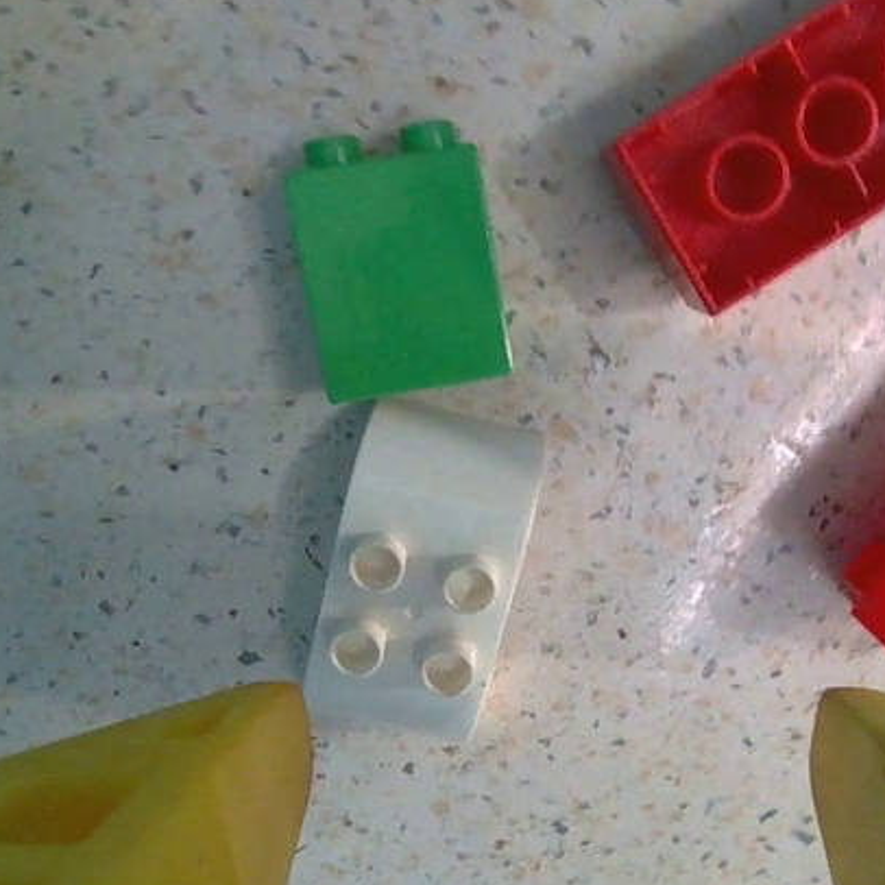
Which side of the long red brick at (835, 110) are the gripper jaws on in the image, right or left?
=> Left.
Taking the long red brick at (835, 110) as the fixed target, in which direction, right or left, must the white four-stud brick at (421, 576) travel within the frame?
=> Right.
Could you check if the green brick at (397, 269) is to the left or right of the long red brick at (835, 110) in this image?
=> Left.
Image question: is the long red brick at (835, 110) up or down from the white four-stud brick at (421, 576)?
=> Up.
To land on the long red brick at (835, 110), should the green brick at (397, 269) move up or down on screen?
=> Up.
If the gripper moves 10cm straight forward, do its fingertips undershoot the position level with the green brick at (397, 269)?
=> No.
